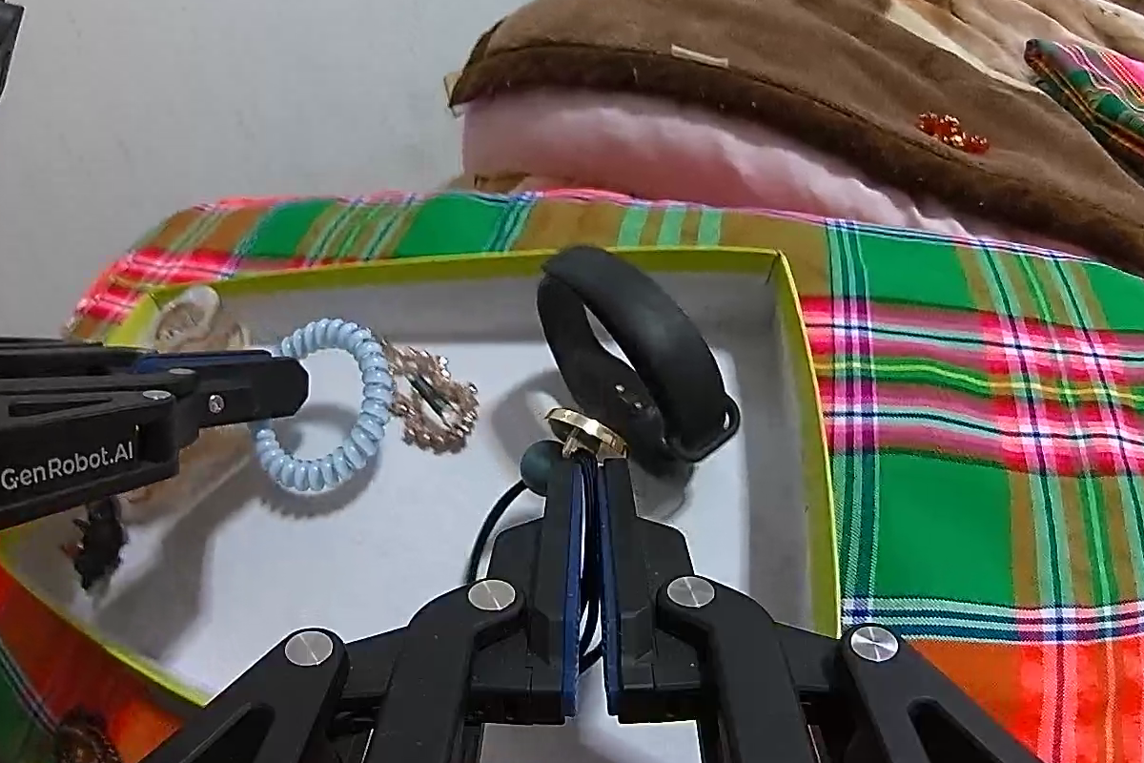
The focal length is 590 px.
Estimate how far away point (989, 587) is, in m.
0.113
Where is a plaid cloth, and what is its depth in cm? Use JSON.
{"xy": [1016, 416], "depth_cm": 14.6}
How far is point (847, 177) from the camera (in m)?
0.305
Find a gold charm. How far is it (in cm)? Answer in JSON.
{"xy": [582, 430], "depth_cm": 12.5}
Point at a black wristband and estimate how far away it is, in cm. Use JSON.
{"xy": [635, 349], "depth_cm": 12.9}
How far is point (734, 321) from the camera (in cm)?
18.2
